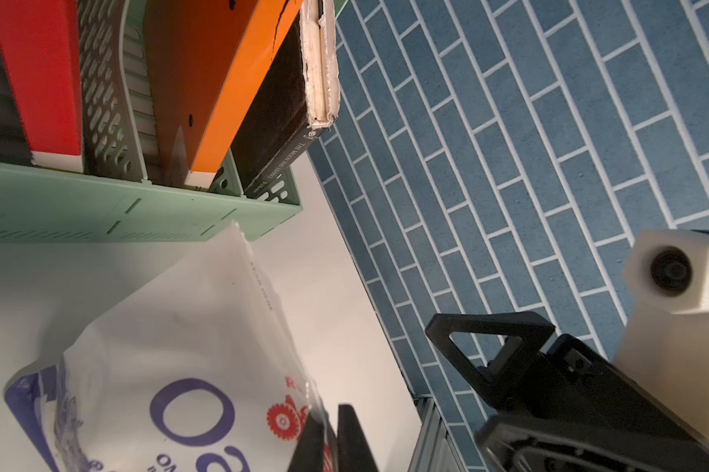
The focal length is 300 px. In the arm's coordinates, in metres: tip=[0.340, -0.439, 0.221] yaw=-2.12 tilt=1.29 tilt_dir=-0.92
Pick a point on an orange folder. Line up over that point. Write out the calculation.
Orange folder: at (223, 2)
Going straight down, the gripper lands at: (93, 446)
Gap right in the image ~ -0.075 m (measured parallel to the ground, though from here the point appears right of the landing spot)
Gap up in the image ~ 0.168 m
Image right, in the arm's axes = (cos(yaw), sin(yaw)) = (cos(-2.12), sin(-2.12)) = (-0.522, -0.853)
Image up, in the arm's axes = (-sin(yaw), cos(yaw)) = (0.853, -0.522)
Move = gap right * image right + gap up * image up = -0.075 * (-0.522, -0.853) + 0.168 * (0.853, -0.522) = (0.182, -0.024) m
Goal = tip + move = (0.340, -0.439) + (0.182, -0.024) = (0.522, -0.463) m
Length of the move = sqrt(0.182**2 + (-0.024)**2) = 0.184 m
Already lined up (within 0.02 m)? 0.184 >= 0.02, so no
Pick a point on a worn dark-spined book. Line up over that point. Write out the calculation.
Worn dark-spined book: at (294, 104)
Going straight down, the gripper lands at: (93, 446)
Gap right in the image ~ -0.019 m (measured parallel to the ground, though from here the point appears right of the landing spot)
Gap up in the image ~ 0.152 m
Image right, in the arm's axes = (cos(yaw), sin(yaw)) = (cos(-2.12), sin(-2.12)) = (-0.522, -0.853)
Image up, in the arm's axes = (-sin(yaw), cos(yaw)) = (0.853, -0.522)
Move = gap right * image right + gap up * image up = -0.019 * (-0.522, -0.853) + 0.152 * (0.853, -0.522) = (0.140, -0.063) m
Goal = tip + move = (0.340, -0.439) + (0.140, -0.063) = (0.480, -0.502) m
Length of the move = sqrt(0.140**2 + (-0.063)**2) = 0.154 m
Already lined up (within 0.02 m)? 0.154 >= 0.02, so no
